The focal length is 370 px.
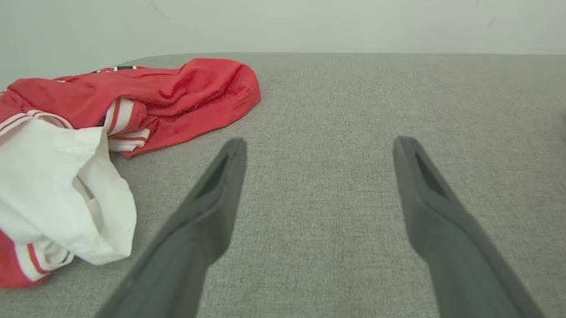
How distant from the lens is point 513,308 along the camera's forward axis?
0.06m

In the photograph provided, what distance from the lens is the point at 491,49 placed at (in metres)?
0.61

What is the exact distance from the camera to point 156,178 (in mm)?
290

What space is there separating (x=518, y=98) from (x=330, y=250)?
262 mm

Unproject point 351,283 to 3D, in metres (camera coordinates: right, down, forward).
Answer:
(0.040, 0.072, 0.210)

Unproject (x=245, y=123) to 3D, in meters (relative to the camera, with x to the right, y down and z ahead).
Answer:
(-0.033, -0.033, 0.335)

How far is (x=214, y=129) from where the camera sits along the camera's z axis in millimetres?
332

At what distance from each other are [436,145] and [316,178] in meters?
0.10

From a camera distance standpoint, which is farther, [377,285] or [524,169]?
[524,169]

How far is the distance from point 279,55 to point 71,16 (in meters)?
0.44

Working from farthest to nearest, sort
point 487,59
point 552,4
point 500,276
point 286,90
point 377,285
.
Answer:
point 552,4 → point 487,59 → point 286,90 → point 377,285 → point 500,276

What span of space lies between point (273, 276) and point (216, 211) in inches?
5.82

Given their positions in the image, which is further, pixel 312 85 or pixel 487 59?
pixel 487 59

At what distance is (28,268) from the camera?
0.728ft

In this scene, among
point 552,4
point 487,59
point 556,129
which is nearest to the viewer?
point 556,129

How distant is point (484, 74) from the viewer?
38.5 centimetres

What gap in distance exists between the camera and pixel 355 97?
0.36m

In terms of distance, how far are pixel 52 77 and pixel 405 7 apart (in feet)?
2.27

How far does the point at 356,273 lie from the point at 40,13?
2.454ft

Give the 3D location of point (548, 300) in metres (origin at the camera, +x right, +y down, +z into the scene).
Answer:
(0.148, 0.080, 0.190)

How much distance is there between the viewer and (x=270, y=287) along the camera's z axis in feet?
0.70

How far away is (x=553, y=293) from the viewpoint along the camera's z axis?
19.2cm

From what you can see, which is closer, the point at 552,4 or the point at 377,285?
the point at 377,285
